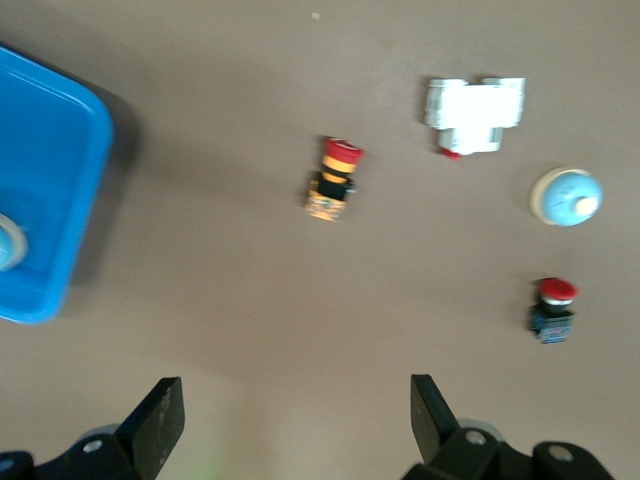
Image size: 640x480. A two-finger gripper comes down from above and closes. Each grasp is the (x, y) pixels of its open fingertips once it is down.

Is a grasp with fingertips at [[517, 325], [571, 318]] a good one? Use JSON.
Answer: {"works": true}

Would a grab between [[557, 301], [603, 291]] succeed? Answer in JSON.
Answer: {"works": false, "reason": "finger_hits_object"}

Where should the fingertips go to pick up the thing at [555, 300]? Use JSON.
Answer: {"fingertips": [[517, 316], [579, 298]]}

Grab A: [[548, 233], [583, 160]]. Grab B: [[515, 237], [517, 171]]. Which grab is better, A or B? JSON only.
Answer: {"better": "A", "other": "misses"}

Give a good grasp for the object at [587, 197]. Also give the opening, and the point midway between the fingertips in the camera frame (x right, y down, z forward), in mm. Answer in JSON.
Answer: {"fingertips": [[539, 230], [584, 161]], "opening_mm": 85, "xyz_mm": [262, -49, 422]}

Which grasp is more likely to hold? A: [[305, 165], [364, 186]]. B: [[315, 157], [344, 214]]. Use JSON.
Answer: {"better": "A", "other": "slips"}

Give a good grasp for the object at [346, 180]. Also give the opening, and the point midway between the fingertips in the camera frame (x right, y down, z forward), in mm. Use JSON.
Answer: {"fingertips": [[306, 169], [360, 185]], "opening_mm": 59, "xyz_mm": [12, -65, 397]}

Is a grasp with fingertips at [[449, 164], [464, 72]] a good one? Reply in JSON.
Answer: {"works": true}

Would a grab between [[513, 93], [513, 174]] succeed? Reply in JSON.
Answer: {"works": false, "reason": "finger_hits_object"}

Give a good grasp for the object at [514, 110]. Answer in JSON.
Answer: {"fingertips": [[451, 161], [484, 70]]}

